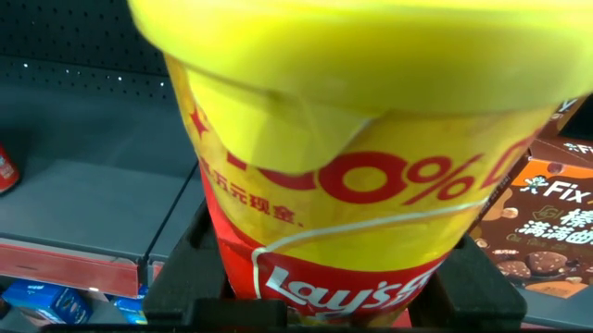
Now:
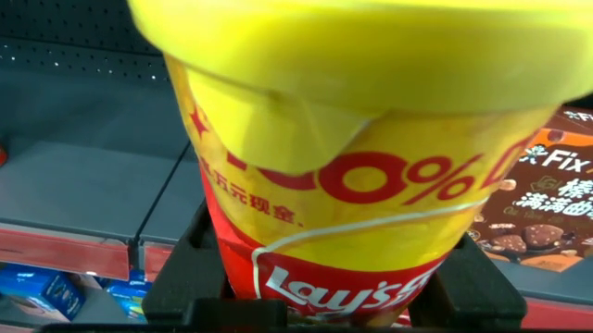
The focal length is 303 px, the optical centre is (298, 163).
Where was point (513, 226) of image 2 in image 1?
[517, 252]
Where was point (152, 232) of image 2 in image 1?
[161, 251]
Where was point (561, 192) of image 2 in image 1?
[563, 221]
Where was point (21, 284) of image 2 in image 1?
[31, 296]
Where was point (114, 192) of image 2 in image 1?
[125, 211]
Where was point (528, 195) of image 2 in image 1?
[531, 223]
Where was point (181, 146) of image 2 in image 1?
[190, 165]
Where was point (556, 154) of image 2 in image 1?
[556, 186]
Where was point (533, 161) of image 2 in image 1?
[534, 191]
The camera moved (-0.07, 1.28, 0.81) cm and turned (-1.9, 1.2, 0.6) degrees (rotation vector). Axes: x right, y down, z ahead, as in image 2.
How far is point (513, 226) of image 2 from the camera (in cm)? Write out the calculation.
Match in image 1: (517, 252)
Lens distortion: small
Corrected for the turn = (517, 252) rotated by (1.9, -1.2, -0.6) degrees = (506, 238)
Shift in y = 238 − 226 = 12 px
Pixels from centre = 238 − 163 = 75 px
Depth = (focal length × move down − pixels from centre × move ahead) / shift = (303 × 1.28 − 75 × 0.81) / 12 = (387.84 − 60.75) / 12 = 327.09 / 12 = 27.3 cm
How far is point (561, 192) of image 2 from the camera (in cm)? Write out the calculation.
Match in image 1: (563, 221)
Lens distortion: small
Corrected for the turn = (563, 221) rotated by (1.9, -1.2, -0.6) degrees = (551, 207)
Shift in y = 207 − 192 = 15 px
Pixels from centre = 207 − 163 = 44 px
Depth = (focal length × move down − pixels from centre × move ahead) / shift = (303 × 1.28 − 44 × 0.81) / 15 = (387.84 − 35.64) / 15 = 352.2 / 15 = 23.5 cm
